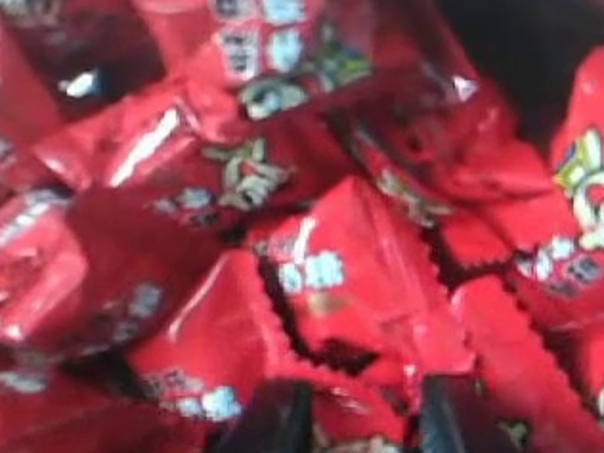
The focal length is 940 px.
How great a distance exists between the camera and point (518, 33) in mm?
106

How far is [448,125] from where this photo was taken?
112 millimetres

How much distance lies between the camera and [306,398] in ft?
0.35

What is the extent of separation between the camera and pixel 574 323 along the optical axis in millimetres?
117

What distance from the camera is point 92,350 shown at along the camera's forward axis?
12.5 cm

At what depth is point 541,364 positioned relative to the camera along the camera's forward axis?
117 mm

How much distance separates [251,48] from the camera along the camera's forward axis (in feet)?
0.31

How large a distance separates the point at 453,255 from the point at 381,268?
1.0cm

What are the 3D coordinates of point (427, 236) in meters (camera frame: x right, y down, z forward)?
(0.017, 0.001, 0.124)

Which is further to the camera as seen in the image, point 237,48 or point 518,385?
point 518,385

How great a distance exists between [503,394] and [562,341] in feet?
0.03

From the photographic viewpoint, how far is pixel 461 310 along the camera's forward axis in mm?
120

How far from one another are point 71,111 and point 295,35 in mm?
44

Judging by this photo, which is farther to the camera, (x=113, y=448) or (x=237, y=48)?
(x=113, y=448)

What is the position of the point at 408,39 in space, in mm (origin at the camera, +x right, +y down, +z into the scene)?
(12, -21, 104)

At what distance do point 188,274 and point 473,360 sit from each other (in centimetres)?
3.9

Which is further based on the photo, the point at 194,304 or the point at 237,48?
the point at 194,304

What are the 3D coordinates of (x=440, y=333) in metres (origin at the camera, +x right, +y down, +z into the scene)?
(0.018, 0.014, 0.120)

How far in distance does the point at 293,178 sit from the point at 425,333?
1.04 inches

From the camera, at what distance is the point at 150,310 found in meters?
0.12

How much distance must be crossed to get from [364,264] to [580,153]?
0.03 m
